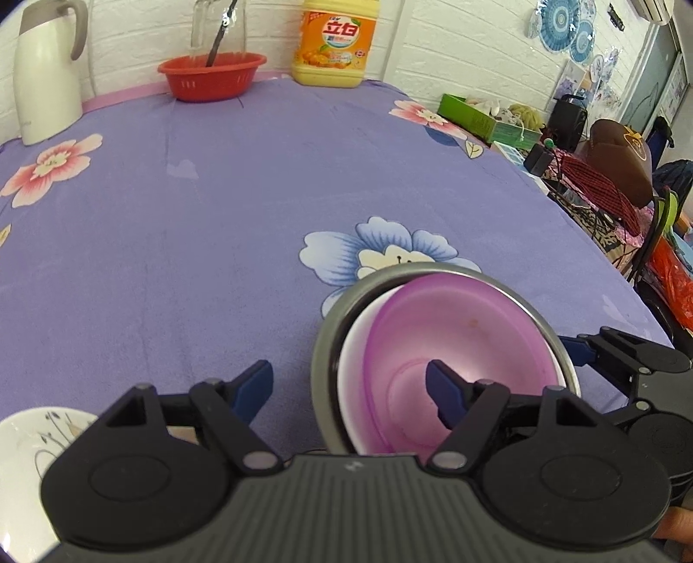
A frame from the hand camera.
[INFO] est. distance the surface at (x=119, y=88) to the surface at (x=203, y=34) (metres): 0.233
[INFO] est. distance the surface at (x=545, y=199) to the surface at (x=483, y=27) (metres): 0.670
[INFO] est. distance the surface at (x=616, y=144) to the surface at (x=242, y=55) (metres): 1.314
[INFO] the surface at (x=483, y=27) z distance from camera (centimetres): 64.5
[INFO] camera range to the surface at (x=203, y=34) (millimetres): 335
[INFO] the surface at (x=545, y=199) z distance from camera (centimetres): 39.5
